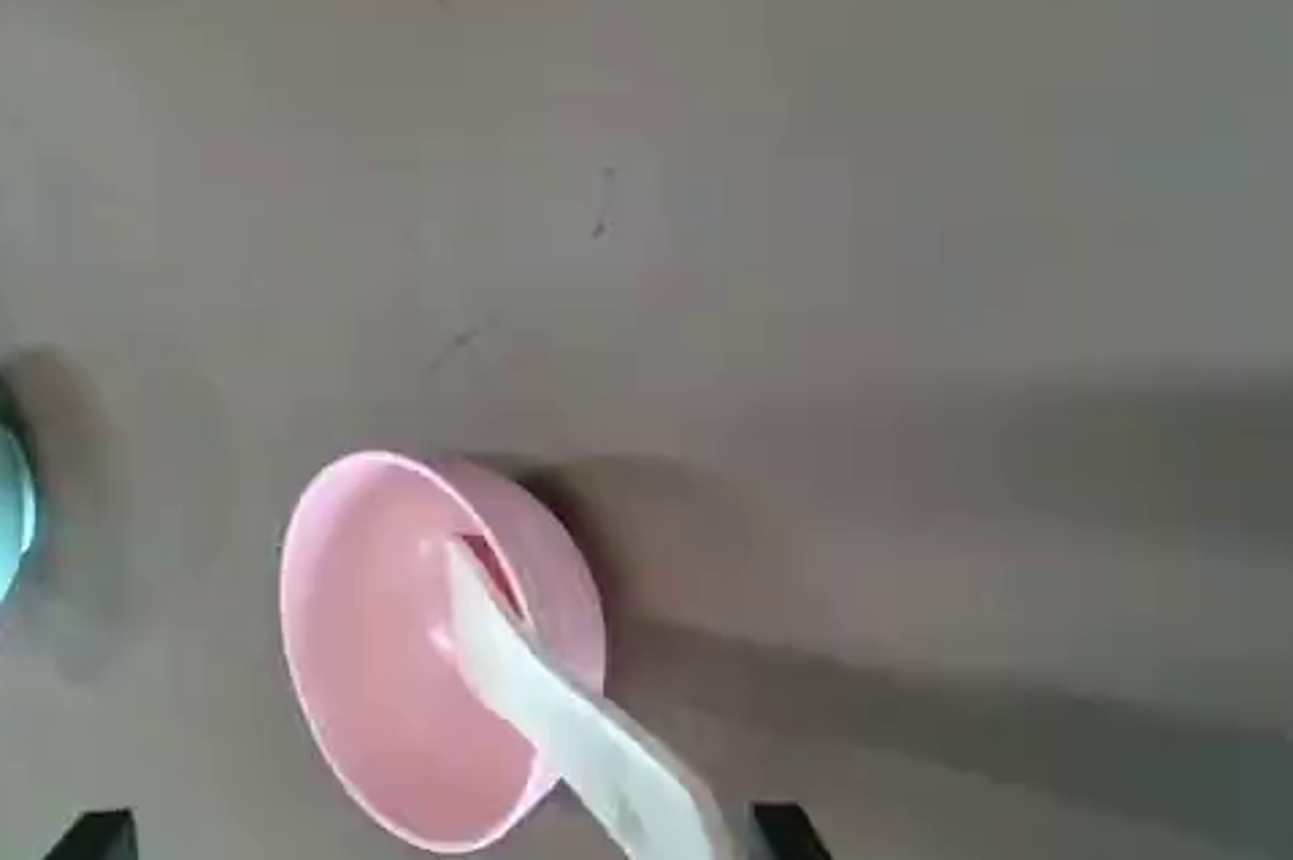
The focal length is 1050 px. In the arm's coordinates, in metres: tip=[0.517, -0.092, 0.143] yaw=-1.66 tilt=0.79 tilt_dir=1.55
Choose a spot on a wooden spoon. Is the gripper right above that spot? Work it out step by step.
Wooden spoon: at (588, 739)
Going straight down, the gripper lands at: (897, 593)
Offset right in the picture ≈ -0.026 m
Offset up in the picture ≈ -0.017 m
Picture right, in the arm's axes = (cos(yaw), sin(yaw)) = (cos(-1.66), sin(-1.66)) = (-0.089, -0.996)
Picture up, in the arm's axes = (-sin(yaw), cos(yaw)) = (0.996, -0.089)
Move = offset right × picture right + offset up × picture up = -0.026 × (-0.089, -0.996) + (-0.017) × (0.996, -0.089) = (-0.015, 0.027) m
New position = tip + move = (0.517, -0.092) + (-0.015, 0.027) = (0.502, -0.065) m
Distance to move = √((-0.015)² + 0.027²) = 0.031 m
Lined up (within 0.02 m)? 0.031 ≥ 0.02, so no
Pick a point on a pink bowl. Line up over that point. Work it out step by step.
Pink bowl: at (409, 655)
Going straight down, the gripper lands at: (897, 593)
Offset right in the picture ≈ -0.159 m
Offset up in the picture ≈ -0.050 m
Picture right, in the arm's axes = (cos(yaw), sin(yaw)) = (cos(-1.66), sin(-1.66)) = (-0.089, -0.996)
Picture up, in the arm's axes = (-sin(yaw), cos(yaw)) = (0.996, -0.089)
Move = offset right × picture right + offset up × picture up = -0.159 × (-0.089, -0.996) + (-0.050) × (0.996, -0.089) = (-0.036, 0.163) m
New position = tip + move = (0.517, -0.092) + (-0.036, 0.163) = (0.481, 0.071) m
Distance to move = √((-0.036)² + 0.163²) = 0.167 m
Lined up already (within 0.02 m)? 0.167 ≥ 0.02, so no
